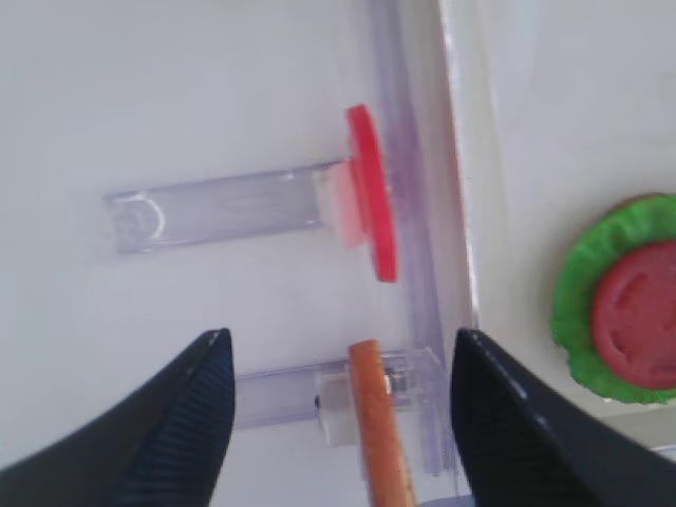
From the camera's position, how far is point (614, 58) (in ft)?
0.881

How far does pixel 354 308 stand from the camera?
29.6 cm

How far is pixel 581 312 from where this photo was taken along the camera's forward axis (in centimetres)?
28.0

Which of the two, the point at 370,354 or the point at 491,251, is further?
the point at 491,251

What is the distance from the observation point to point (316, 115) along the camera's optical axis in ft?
0.886

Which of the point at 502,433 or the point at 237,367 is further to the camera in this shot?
the point at 237,367

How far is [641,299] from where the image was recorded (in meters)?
0.272

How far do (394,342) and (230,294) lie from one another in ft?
0.324

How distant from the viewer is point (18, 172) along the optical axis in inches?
10.61

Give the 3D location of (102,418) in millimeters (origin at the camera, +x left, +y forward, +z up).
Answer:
(36, 80, -29)

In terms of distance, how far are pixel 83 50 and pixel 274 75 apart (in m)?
0.094

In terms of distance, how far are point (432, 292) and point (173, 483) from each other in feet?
0.749

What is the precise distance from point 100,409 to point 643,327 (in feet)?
1.004

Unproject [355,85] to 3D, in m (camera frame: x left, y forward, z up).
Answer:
(-0.008, 0.267, 0.075)

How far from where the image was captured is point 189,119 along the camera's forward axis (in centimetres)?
26.8

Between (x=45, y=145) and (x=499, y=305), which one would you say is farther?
(x=499, y=305)

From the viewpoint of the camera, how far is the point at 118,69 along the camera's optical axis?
26.1 centimetres

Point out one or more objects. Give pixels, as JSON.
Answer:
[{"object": "clear rack", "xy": [211, 206]}]
